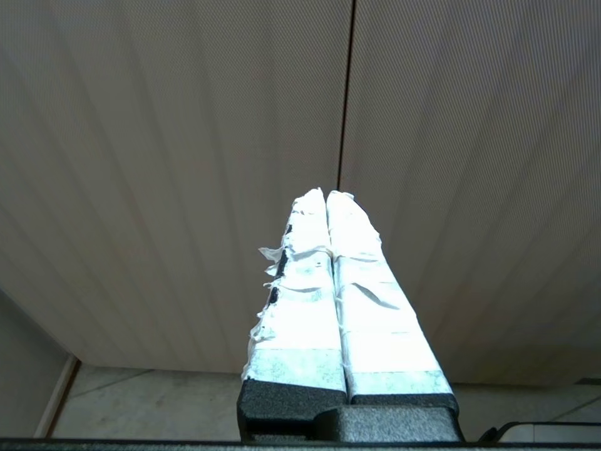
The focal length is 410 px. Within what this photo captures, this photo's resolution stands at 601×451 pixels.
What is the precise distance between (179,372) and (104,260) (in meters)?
0.382

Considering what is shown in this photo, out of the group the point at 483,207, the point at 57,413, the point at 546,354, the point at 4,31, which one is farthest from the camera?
the point at 57,413

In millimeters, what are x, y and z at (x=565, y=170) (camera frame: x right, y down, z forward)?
(212, -44, 330)

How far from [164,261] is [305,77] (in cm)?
27.1

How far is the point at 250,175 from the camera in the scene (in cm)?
34.6

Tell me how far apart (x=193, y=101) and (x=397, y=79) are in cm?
14.4

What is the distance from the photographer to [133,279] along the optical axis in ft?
1.588

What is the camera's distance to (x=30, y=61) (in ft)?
0.912

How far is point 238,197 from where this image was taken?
1.203 feet

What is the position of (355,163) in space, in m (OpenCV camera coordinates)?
(0.045, -0.050, 0.331)

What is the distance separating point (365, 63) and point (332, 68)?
0.072ft

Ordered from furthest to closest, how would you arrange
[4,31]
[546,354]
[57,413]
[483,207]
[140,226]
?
[57,413] → [546,354] → [140,226] → [483,207] → [4,31]

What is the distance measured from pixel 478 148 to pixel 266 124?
16.3 centimetres

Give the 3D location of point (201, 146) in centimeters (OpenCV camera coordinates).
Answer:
(-7.8, -6.3, 32.5)

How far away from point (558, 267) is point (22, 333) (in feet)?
2.446

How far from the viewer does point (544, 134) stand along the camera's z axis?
0.304 m

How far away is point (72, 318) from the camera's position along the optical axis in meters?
0.576

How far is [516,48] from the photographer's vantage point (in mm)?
256

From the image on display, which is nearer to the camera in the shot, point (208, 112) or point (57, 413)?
point (208, 112)

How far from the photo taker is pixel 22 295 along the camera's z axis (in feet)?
1.759

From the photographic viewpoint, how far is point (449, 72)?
10.62 inches

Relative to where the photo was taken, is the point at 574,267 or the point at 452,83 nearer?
the point at 452,83

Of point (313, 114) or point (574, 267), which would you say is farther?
point (574, 267)
